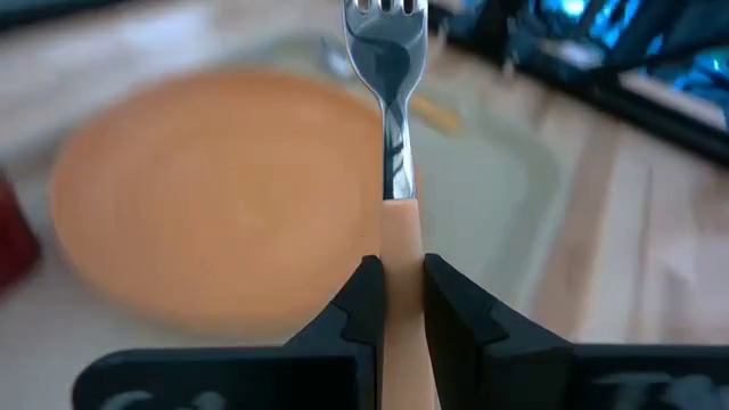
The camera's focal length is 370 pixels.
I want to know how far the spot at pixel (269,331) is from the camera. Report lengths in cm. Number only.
21.6
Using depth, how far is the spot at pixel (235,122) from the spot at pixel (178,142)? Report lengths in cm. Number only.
5.2
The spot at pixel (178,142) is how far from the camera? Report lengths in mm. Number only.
289
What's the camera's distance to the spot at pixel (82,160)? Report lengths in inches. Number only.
9.4
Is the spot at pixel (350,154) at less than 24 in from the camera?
yes
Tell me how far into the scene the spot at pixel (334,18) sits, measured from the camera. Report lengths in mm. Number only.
508
